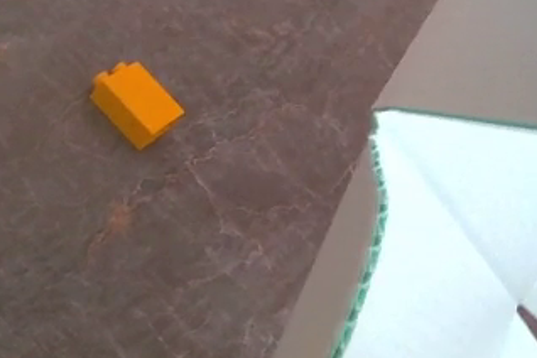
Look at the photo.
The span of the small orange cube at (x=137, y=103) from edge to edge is 1.7 inches.
